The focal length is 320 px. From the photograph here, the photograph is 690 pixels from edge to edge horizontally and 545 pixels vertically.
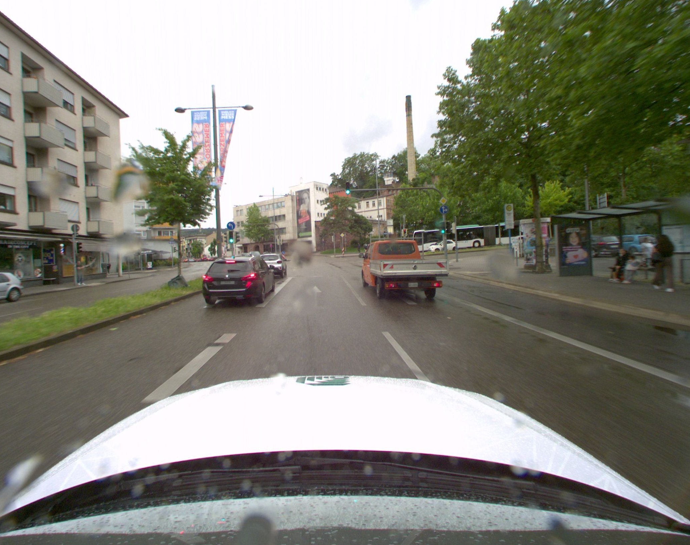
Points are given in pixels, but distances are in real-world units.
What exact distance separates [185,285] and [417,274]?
9232mm

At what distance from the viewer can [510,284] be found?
13093mm

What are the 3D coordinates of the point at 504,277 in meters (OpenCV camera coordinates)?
(6.79, 0.19, 14.65)

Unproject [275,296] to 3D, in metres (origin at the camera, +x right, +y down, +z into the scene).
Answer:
(-2.47, 0.82, 11.24)

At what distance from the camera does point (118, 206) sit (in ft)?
96.6

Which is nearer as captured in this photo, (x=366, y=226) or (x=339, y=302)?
(x=339, y=302)

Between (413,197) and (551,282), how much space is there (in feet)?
113

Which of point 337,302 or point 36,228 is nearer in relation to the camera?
point 337,302

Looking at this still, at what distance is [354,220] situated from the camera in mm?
65577

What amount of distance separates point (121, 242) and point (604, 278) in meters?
36.3

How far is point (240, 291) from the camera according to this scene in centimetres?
870

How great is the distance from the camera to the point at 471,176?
15.5m

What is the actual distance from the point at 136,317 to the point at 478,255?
1106 inches

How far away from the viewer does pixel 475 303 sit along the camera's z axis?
9.59m

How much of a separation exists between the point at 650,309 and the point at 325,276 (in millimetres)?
14174

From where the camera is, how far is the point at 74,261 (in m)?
21.4

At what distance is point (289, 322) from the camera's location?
7337 mm

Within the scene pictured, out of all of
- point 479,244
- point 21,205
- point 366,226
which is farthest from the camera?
point 366,226

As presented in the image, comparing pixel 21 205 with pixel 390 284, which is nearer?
pixel 390 284

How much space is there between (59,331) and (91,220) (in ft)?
88.4

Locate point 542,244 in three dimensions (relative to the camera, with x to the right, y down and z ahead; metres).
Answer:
(9.90, -1.45, 17.32)

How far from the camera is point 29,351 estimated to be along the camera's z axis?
4910mm

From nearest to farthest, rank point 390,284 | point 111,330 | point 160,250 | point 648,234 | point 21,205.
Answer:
point 111,330, point 390,284, point 648,234, point 21,205, point 160,250
